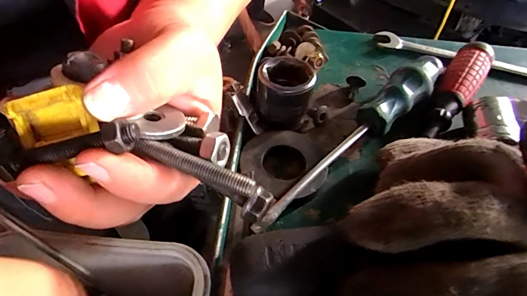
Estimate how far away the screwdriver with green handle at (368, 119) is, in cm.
19.6
